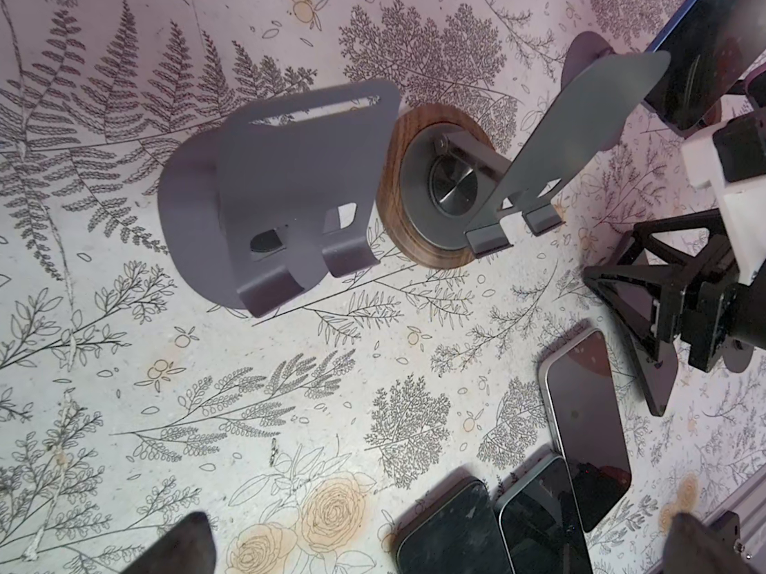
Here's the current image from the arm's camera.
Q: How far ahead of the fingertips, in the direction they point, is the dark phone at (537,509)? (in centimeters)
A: roughly 16.7 cm
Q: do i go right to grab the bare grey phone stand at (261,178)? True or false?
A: false
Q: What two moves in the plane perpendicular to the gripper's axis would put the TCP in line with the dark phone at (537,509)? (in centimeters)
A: 7.2 cm to the right and 20.7 cm down
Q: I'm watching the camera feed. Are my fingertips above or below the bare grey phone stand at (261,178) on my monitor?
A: below
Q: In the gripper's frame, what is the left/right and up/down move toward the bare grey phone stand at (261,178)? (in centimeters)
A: 5.3 cm to the left and 4.9 cm up
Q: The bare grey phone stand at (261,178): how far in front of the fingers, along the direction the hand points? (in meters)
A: roughly 0.077 m
